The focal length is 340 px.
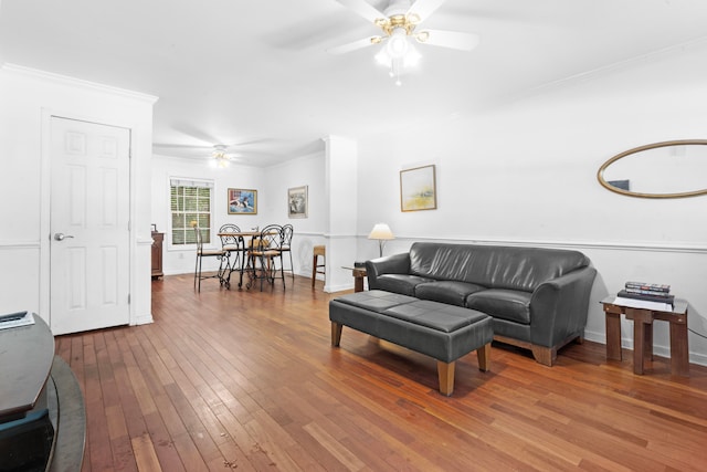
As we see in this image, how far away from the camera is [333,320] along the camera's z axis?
3.01 metres

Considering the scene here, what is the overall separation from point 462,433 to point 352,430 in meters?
0.57

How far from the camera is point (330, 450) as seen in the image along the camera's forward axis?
5.43 feet

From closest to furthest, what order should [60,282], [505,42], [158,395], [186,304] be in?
1. [158,395]
2. [505,42]
3. [60,282]
4. [186,304]

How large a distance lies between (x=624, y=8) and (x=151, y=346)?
14.5 ft

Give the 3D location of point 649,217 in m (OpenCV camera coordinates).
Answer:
(2.51, -0.16, 2.92)

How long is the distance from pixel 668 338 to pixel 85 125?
18.4ft

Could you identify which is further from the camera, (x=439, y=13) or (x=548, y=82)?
(x=548, y=82)

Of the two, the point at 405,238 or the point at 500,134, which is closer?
the point at 500,134

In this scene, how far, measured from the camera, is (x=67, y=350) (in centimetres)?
292

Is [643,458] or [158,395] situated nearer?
[643,458]

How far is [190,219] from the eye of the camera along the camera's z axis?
7.44 metres

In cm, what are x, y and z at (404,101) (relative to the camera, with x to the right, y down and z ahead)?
(59, -156, 396)

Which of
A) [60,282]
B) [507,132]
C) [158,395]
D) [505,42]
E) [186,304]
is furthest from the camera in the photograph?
[186,304]

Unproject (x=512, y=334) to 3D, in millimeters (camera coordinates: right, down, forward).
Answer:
(1324, 821, 2863)

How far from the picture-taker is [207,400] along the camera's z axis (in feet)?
6.97

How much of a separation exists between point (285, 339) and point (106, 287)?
197 cm

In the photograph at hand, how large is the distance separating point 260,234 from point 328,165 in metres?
1.58

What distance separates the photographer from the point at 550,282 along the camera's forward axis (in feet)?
8.63

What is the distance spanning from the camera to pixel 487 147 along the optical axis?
4.04m

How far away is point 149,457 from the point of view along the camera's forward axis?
1605 millimetres

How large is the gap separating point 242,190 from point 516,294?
22.0 ft

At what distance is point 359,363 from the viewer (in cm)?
270
